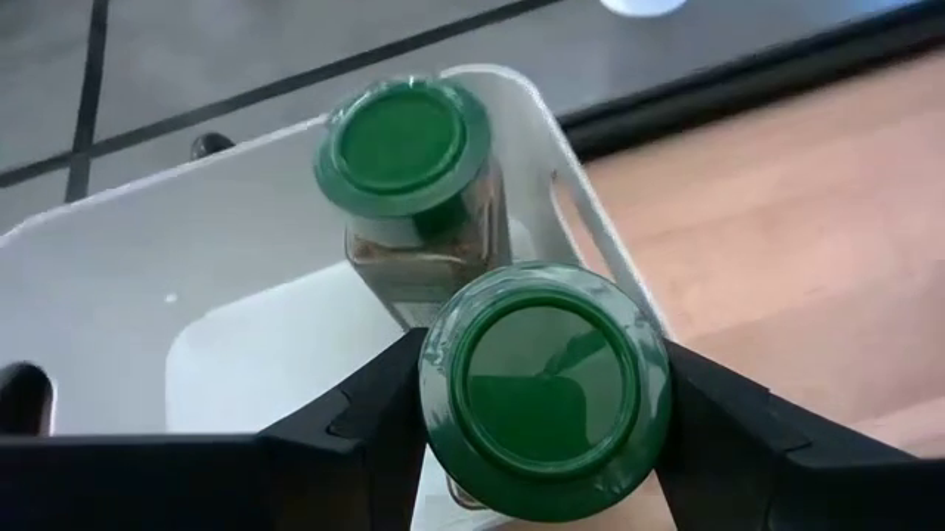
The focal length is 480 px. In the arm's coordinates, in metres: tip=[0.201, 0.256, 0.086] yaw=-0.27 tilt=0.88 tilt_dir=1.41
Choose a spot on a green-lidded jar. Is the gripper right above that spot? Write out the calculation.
Green-lidded jar: pixel (545, 387)
Going straight down, the gripper lands at: (520, 353)
Offset right in the image ≈ 0.005 m
Offset up in the image ≈ -0.014 m
Image right, in the arm's axes = (cos(yaw), sin(yaw)) = (cos(-0.27), sin(-0.27)) = (0.964, -0.267)
Image up, in the arm's axes = (-sin(yaw), cos(yaw)) = (0.267, 0.964)
Move = offset right × image right + offset up × image up = 0.005 × (0.964, -0.267) + (-0.014) × (0.267, 0.964) = (0.001, -0.015) m
New position = tip + move = (0.201, 0.256) + (0.001, -0.015) = (0.202, 0.241) m
Length of the move = √(0.001² + (-0.015)²) = 0.015 m
Lined up (within 0.02 m)? 0.015 < 0.02, so yes
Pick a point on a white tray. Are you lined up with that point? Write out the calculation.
White tray: pixel (223, 266)
Going straight down, the gripper lands at: (520, 353)
Offset right in the image ≈ -0.129 m
Offset up in the image ≈ 0.067 m
Image right, in the arm's axes = (cos(yaw), sin(yaw)) = (cos(-0.27), sin(-0.27)) = (0.964, -0.267)
Image up, in the arm's axes = (-sin(yaw), cos(yaw)) = (0.267, 0.964)
Move = offset right × image right + offset up × image up = -0.129 × (0.964, -0.267) + 0.067 × (0.267, 0.964) = (-0.106, 0.099) m
New position = tip + move = (0.201, 0.256) + (-0.106, 0.099) = (0.095, 0.355) m
Length of the move = √((-0.106)² + 0.099²) = 0.145 m
Lined up (within 0.02 m)? 0.145 ≥ 0.02, so no
